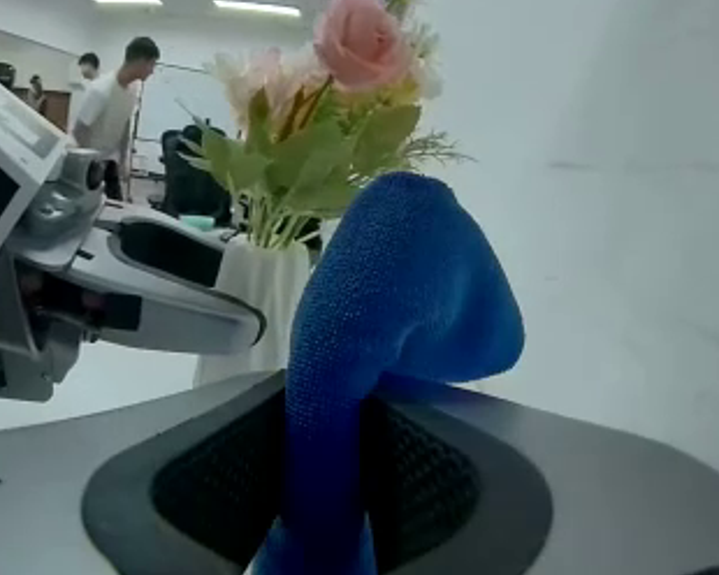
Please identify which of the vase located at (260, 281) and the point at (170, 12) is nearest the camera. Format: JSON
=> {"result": "vase located at (260, 281)"}
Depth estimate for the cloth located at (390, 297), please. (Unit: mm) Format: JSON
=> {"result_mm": 90}
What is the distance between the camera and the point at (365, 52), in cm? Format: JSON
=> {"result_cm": 12.6}
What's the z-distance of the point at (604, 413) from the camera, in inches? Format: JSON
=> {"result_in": 10.7}
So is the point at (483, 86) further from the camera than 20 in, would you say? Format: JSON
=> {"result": true}
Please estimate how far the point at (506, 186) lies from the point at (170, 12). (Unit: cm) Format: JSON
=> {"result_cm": 509.2}
